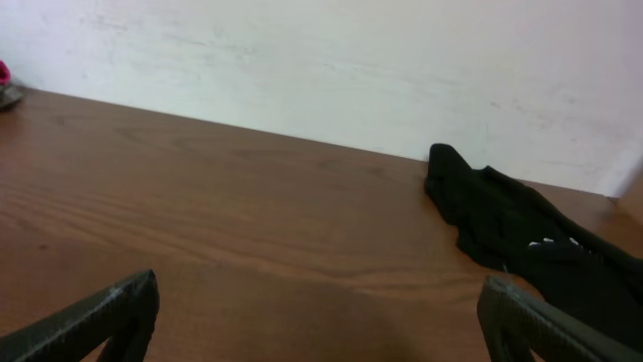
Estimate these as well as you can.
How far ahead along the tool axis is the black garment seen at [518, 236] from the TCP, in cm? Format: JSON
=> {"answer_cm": 26.6}
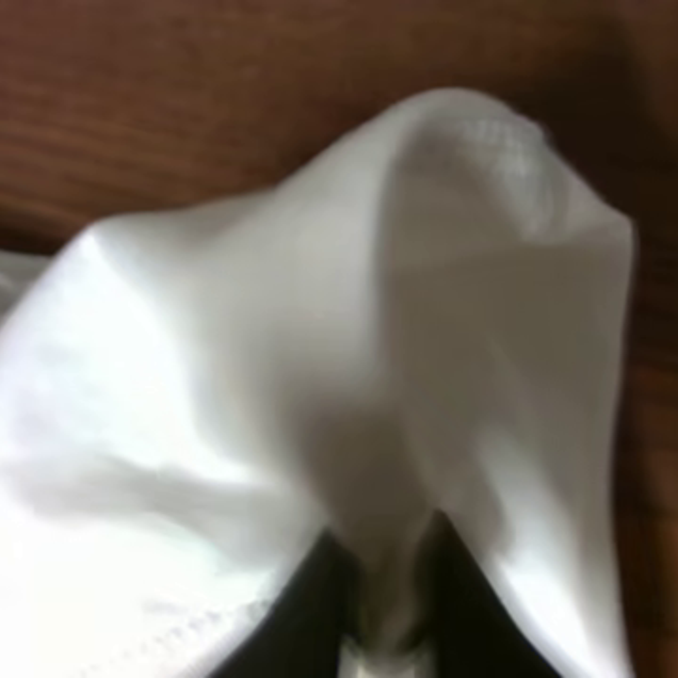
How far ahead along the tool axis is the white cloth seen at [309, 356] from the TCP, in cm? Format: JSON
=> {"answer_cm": 4.1}
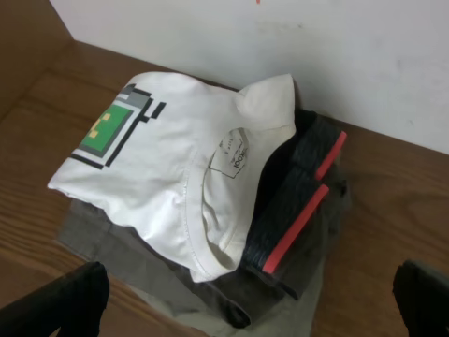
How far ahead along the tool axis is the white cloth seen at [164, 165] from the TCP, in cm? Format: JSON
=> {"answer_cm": 21.7}
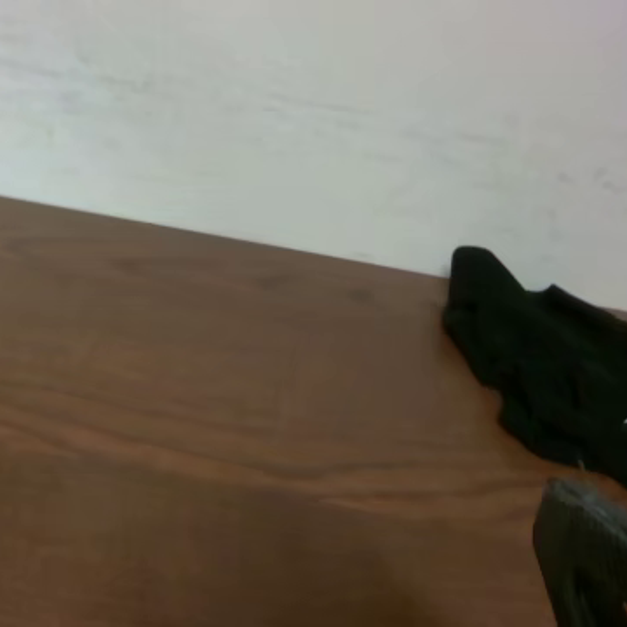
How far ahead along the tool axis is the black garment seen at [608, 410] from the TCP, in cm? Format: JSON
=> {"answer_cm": 26.4}
